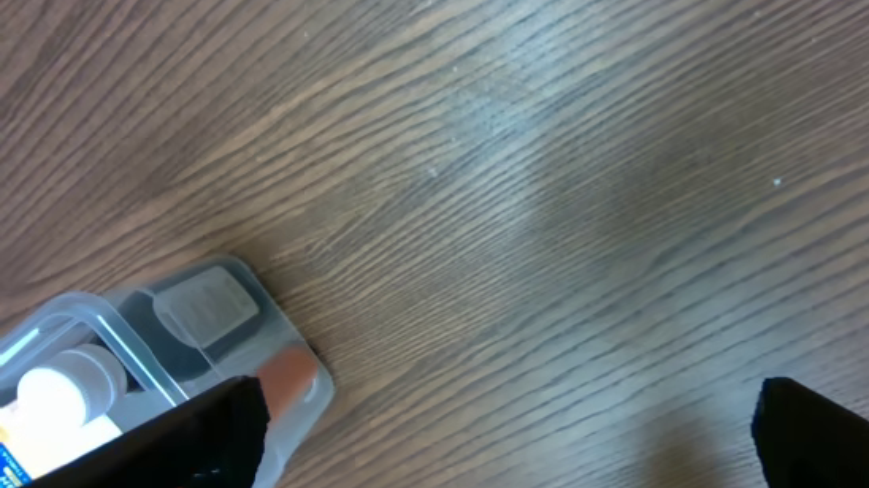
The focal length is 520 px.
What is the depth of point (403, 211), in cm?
28.2
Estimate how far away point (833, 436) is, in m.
0.072
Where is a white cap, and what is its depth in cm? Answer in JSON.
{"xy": [72, 387], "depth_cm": 20.0}
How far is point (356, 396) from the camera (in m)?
0.319
